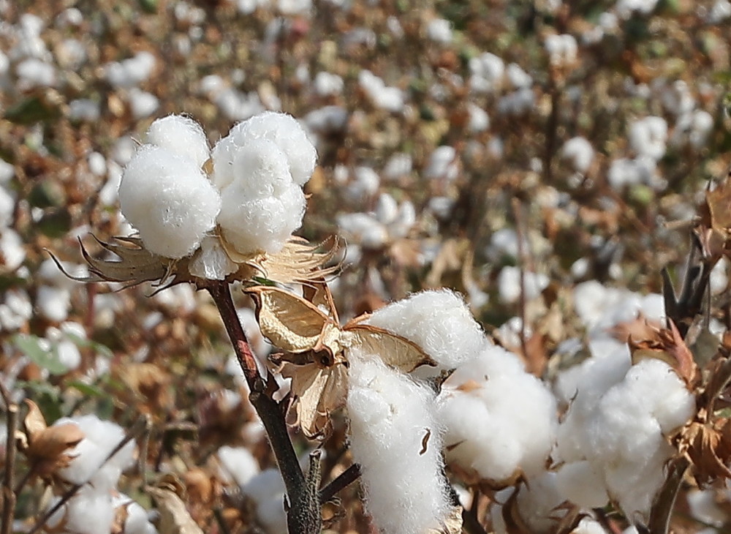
Q: the dark brown twig at x=266, y=415, width
Measure in centimetres.
A: ~0.9 cm
Q: Verify: width of the fluffy white cotton at x=620, y=431 > 3 cm?
A: yes
Q: If I'm looking through this camera, how far away is the dark brown twig at x=266, y=415 (centimetres)?
A: ~62.7 cm
